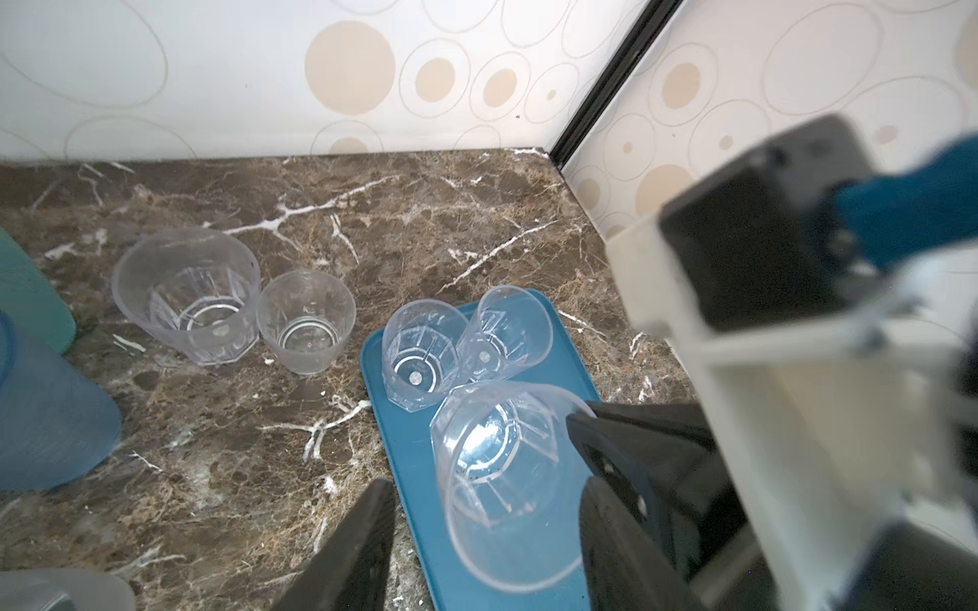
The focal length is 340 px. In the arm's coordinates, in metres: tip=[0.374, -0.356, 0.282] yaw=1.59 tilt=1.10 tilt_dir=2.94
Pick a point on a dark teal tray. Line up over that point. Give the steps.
Dark teal tray: pixel (409, 440)
Spot straight below the gripper: (362, 531)
Offset right in the image ≈ 0.030 m
Offset up in the image ≈ 0.072 m
Image right, in the arm's axes = (cos(yaw), sin(yaw)) = (cos(1.59), sin(1.59)) = (-0.019, 1.000)
Image up, in the arm's axes = (-sin(yaw), cos(yaw)) = (-1.000, -0.019)
Move = offset right · image right + offset up · image up = 0.030 · (-0.019, 1.000) + 0.072 · (-1.000, -0.019) = (-0.073, 0.029) m
New position = tip + move = (0.374, -0.356) + (-0.073, 0.029) = (0.301, -0.327) m
Length of the move = √((-0.073)² + 0.029²) = 0.079 m
Lined up before the move (within 0.02 m)? 0.079 ≥ 0.02, so no
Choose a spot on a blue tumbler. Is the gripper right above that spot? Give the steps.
Blue tumbler: pixel (79, 408)
Spot straight below the gripper: (362, 531)
Offset right in the image ≈ -0.187 m
Offset up in the image ≈ 0.056 m
Image right, in the arm's axes = (cos(yaw), sin(yaw)) = (cos(1.59), sin(1.59)) = (-0.019, 1.000)
Image up, in the arm's axes = (-sin(yaw), cos(yaw)) = (-1.000, -0.019)
Move = offset right · image right + offset up · image up = -0.187 · (-0.019, 1.000) + 0.056 · (-1.000, -0.019) = (-0.052, -0.188) m
New position = tip + move = (0.374, -0.356) + (-0.052, -0.188) = (0.322, -0.544) m
Length of the move = √((-0.052)² + (-0.188)²) = 0.195 m
Lined up (within 0.02 m)? 0.195 ≥ 0.02, so no
